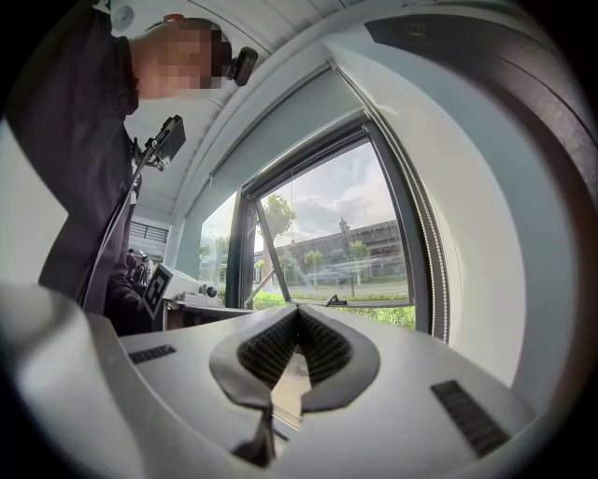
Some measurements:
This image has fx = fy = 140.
depth reading for point (214, 115): 112.7 centimeters
point (234, 174) camera range: 103.6 centimeters
point (185, 235) observed depth: 207.5 centimeters
depth of point (361, 340): 5.8 centimeters
point (264, 254) observed depth: 94.6 centimeters
